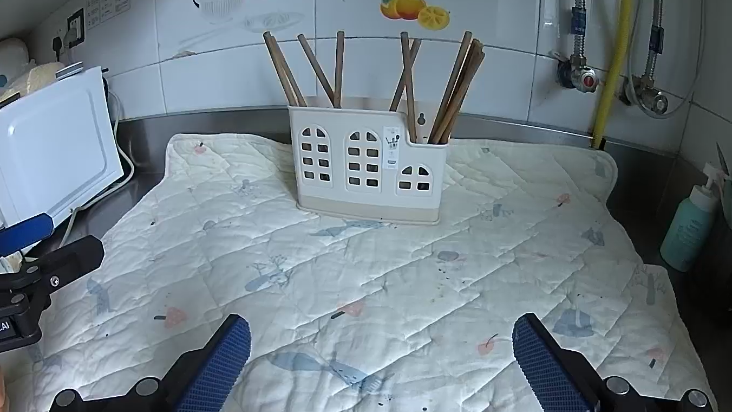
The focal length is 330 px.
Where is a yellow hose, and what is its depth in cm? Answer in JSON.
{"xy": [613, 69], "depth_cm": 37.1}
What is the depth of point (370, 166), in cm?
39.2
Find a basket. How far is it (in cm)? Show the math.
Pixel: (354, 155)
Edge pixels: (293, 152), (444, 165)
Apparent size = √((444 - 293)² + (165 - 152)²) = 152 px
Real size ≈ 18.8 cm
Depth = focal length × real size / apparent size = 330 × 18.8 / 152 = 40.8 cm
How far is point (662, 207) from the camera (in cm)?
44.4
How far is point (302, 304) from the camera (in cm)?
30.2
